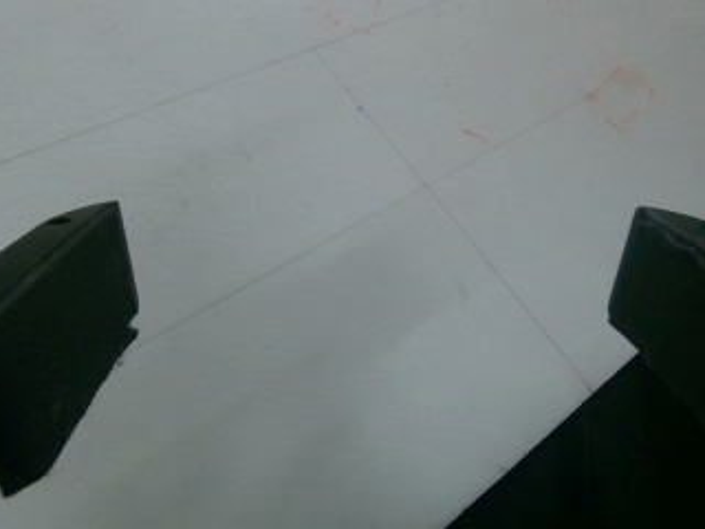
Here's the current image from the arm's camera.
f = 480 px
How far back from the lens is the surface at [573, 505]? 16.6 cm
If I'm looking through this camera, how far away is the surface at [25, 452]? 6.1 cm
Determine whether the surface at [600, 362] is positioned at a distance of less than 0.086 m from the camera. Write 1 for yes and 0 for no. 0
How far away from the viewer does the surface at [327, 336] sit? 17.4 cm
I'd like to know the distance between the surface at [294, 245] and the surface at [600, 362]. 13.1 cm
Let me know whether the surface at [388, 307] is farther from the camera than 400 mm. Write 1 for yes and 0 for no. 0
